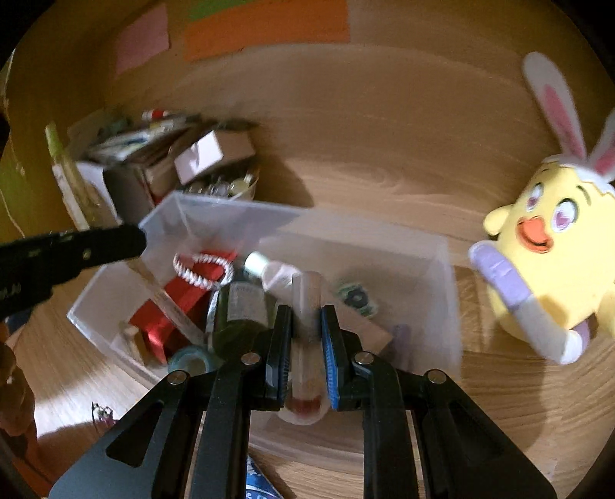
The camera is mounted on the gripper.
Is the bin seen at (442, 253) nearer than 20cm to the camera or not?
yes

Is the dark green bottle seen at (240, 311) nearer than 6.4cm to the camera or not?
no

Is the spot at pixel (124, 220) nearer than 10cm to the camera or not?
no

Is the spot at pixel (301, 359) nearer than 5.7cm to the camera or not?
no

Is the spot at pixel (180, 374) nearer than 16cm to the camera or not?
yes

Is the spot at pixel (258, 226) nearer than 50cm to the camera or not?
yes

